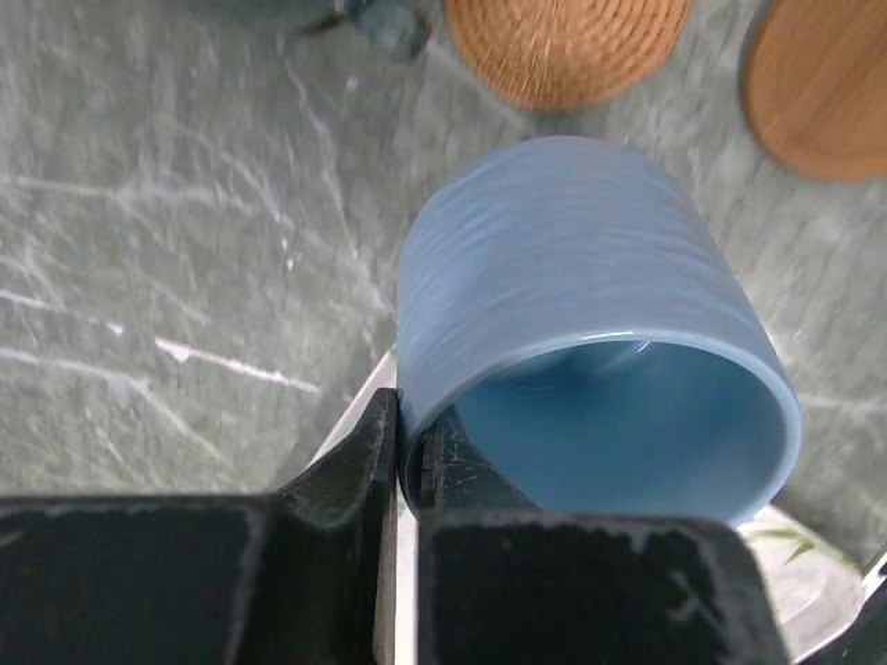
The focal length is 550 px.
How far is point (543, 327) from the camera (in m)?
0.103
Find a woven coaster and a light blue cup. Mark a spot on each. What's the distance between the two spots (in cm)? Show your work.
Woven coaster: at (546, 54), depth ≈ 22.5 cm
Light blue cup: at (574, 311), depth ≈ 10.3 cm
Difference across the image ≈ 11.4 cm
Depth difference = 22.5 - 10.3 = 12.2 cm
Straight-line distance = sqrt(difference across the image^2 + depth difference^2) = sqrt(11.4^2 + 12.2^2) = 16.7 cm
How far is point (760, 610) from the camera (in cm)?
3.2
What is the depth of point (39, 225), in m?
0.290
